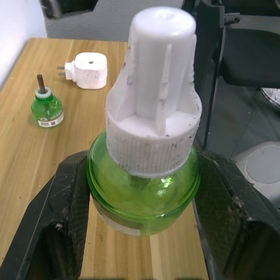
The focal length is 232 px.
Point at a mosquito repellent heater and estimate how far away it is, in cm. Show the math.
Location: (85, 70)
Edge pixels: (64, 70), (107, 70)
Size in pixels = 107 - 64 = 43 px
Actual size ≈ 7.6 cm
Depth = focal length * actual size / size in pixels = 232 * 7.6 / 43 = 41.0 cm
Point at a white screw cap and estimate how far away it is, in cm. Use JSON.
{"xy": [159, 93], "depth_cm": 5.7}
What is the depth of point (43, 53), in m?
0.480
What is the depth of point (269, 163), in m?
0.306
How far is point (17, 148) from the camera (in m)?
0.316
